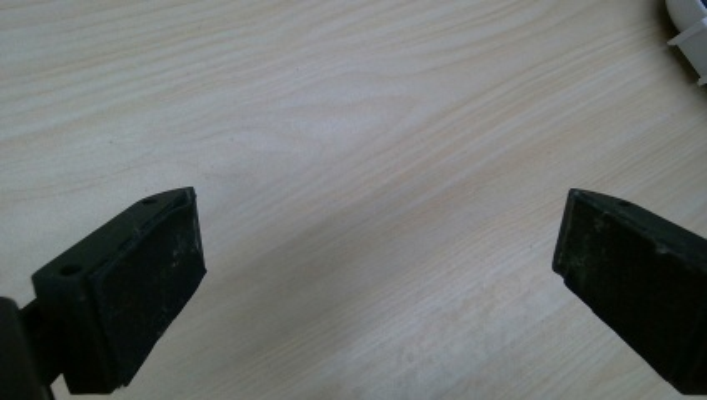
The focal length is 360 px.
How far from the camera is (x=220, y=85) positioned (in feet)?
0.587

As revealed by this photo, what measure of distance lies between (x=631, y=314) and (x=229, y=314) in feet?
0.459

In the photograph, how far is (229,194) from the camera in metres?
0.167

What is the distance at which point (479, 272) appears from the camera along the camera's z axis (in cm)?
18.4

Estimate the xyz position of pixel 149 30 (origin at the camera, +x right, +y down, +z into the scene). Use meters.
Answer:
(-0.102, -0.084, 0.178)

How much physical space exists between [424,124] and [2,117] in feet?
0.640

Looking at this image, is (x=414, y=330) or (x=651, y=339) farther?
(x=414, y=330)

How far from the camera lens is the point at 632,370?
0.618 ft

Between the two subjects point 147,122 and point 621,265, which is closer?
point 621,265

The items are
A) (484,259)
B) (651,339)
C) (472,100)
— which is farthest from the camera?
(472,100)

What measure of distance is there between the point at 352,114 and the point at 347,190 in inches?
1.65

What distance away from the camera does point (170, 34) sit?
0.180m

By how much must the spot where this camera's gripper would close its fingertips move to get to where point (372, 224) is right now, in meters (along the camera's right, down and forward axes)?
(-0.001, 0.010, 0.067)

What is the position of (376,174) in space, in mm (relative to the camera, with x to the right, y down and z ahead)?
(11, -13, 185)

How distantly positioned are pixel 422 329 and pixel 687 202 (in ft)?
0.631

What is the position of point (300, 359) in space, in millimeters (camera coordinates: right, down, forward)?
(-23, 69, 157)

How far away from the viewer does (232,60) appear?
0.602ft

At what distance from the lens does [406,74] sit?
203 millimetres

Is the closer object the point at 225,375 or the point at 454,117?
the point at 225,375

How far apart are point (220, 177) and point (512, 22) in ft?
0.664

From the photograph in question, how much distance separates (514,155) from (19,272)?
0.239 meters

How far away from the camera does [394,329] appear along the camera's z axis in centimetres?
16.8

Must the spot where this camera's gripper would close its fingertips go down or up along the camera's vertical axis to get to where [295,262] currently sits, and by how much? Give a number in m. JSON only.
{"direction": "down", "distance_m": 0.027}

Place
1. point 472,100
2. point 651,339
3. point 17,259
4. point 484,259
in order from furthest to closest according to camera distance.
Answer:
point 472,100
point 484,259
point 17,259
point 651,339

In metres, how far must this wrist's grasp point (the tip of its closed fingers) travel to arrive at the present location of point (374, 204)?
0.069

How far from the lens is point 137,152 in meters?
0.163

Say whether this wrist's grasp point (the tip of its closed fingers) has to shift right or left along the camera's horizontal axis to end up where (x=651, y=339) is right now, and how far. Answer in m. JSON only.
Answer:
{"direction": "right", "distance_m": 0.049}
